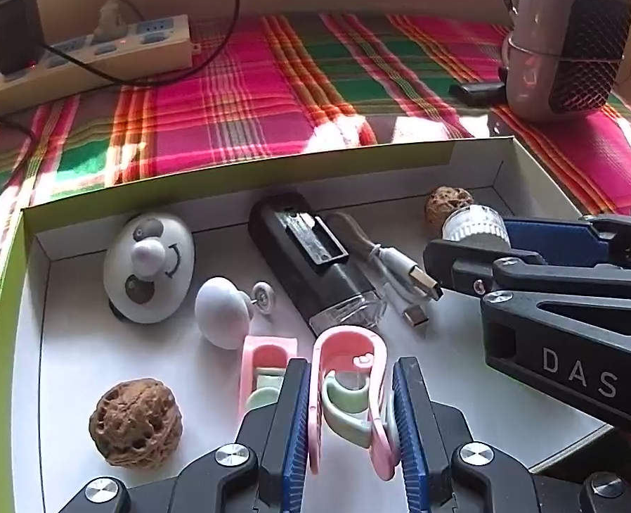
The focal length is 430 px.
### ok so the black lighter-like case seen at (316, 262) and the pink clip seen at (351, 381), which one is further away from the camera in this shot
black lighter-like case

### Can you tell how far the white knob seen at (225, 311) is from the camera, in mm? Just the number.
144

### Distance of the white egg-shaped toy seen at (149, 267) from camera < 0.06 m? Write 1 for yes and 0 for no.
0

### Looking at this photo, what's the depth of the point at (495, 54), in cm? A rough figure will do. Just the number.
38

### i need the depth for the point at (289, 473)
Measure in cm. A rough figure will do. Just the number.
7

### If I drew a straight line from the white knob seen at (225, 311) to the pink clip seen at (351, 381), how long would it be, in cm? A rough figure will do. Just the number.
5

